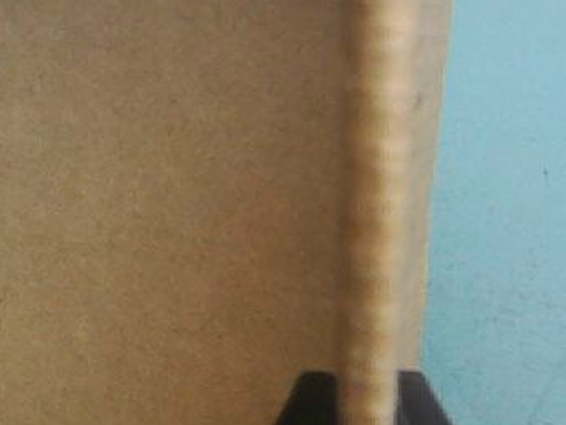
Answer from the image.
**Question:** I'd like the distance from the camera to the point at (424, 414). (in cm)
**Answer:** 10.2

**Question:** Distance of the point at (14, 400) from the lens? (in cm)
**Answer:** 19.1

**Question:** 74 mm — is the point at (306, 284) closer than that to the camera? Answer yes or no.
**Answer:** no

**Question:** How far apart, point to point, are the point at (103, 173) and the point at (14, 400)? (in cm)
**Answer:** 5.8

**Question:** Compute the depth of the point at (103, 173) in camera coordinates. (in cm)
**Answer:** 17.5

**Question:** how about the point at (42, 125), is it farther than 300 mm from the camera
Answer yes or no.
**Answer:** no

